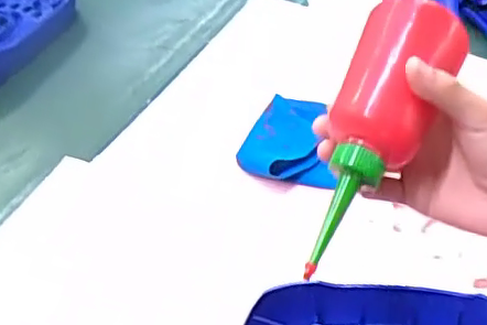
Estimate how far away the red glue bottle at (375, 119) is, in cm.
35.4
